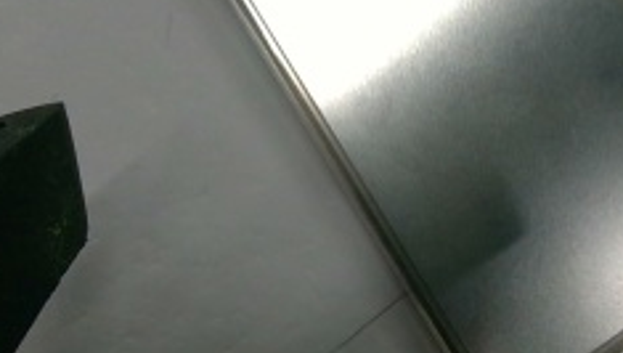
Estimate the distance from the camera to the spot near (486, 120). Give it in centimetres. Leave out the unit. 11.5
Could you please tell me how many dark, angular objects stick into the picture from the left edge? There is one.
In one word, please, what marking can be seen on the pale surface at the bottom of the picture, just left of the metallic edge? Line
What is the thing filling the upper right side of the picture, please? It is a shiny, silvery flat panel with a raised rim along its edge.
What distance separates point (377, 62) from the spot near (486, 120), in centimetres? Leave out the unit. 2.5
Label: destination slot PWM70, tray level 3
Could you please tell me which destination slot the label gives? The destination slot is PWM70.
